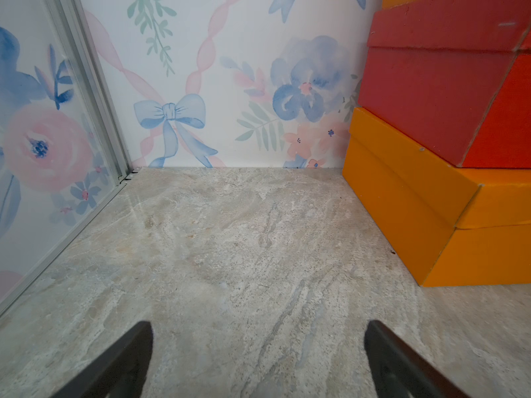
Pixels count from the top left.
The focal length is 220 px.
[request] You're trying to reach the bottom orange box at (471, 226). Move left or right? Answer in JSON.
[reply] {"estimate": "right"}
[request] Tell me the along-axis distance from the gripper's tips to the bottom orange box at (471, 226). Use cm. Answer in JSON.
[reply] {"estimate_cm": 9.7}
